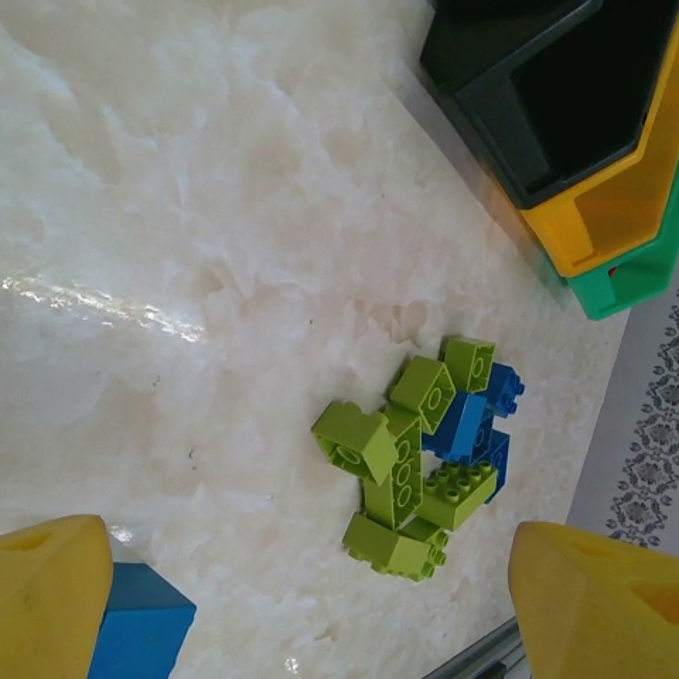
Which is farther from the gripper's fingertips, the blue lego at pixel (451, 444) or the blue brick at pixel (505, 385)? the blue brick
Must the orange-yellow bin at pixel (608, 215) go left or right to be in the horizontal centre of the picture? left
Express, in the camera's frame, the shift needed to bring the black rectangular plastic bin at pixel (543, 84) to the location of the blue lego at pixel (451, 444): left/right, up/down, forward/back. Round it. left by 6 centimeters, then down by 22 centimeters, then back by 1 centimeter
For reaching the orange-yellow bin at pixel (608, 215), does the blue brick at pixel (505, 385) go up or down in the picture? up
